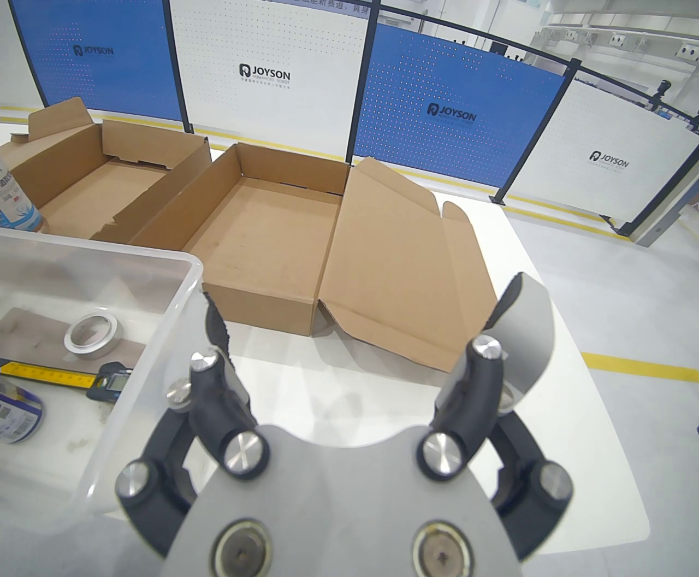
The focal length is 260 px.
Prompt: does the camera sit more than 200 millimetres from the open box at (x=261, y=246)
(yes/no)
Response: Yes.

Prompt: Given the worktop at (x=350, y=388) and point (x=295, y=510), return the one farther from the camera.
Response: The worktop at (x=350, y=388).

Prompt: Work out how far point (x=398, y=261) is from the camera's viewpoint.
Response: 358 millimetres.

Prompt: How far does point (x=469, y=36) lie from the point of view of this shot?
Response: 1766 millimetres.

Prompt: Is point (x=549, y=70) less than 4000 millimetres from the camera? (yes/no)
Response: Yes.

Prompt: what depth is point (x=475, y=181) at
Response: 2372 millimetres.

